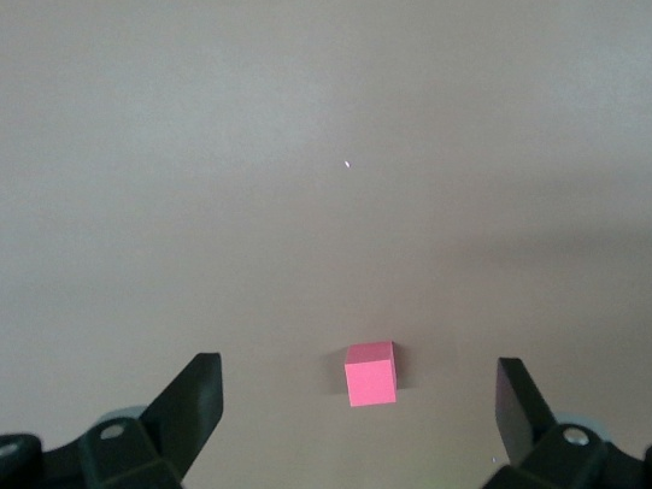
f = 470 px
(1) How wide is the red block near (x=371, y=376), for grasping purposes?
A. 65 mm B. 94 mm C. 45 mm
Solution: A. 65 mm
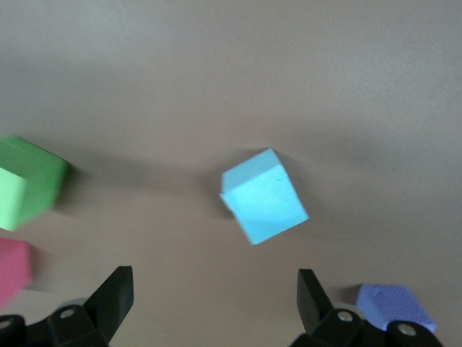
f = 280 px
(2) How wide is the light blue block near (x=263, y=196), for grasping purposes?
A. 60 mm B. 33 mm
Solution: A. 60 mm
